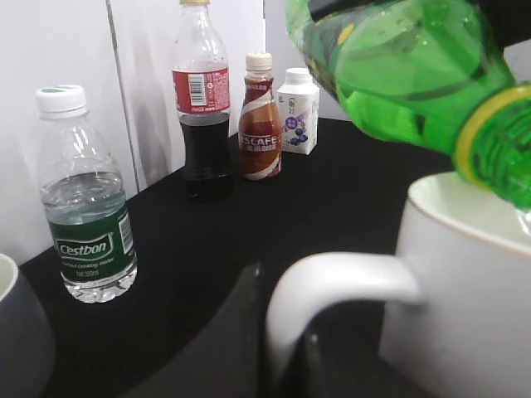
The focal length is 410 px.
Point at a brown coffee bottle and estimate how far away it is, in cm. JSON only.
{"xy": [260, 120], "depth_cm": 52.6}
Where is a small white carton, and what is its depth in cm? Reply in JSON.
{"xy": [299, 99], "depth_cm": 61.6}
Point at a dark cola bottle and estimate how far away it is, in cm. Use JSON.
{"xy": [202, 99], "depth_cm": 44.8}
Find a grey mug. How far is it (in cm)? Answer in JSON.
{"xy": [21, 332], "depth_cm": 23.8}
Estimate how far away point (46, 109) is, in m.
0.29
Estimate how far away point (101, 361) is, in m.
0.28
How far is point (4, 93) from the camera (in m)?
0.35
